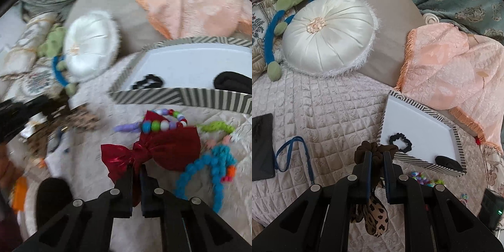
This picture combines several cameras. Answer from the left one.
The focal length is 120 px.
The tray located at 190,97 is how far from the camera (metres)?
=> The camera is 0.135 m from the tray located at 190,97.
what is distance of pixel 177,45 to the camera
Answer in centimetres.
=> Close to 25.5 cm.
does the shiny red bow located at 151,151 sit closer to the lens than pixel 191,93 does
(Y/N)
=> Y
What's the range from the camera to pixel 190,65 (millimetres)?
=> I'd say 197 mm.
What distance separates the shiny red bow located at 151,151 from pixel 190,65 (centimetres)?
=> It's about 20.6 cm.
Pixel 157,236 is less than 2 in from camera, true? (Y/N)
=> N
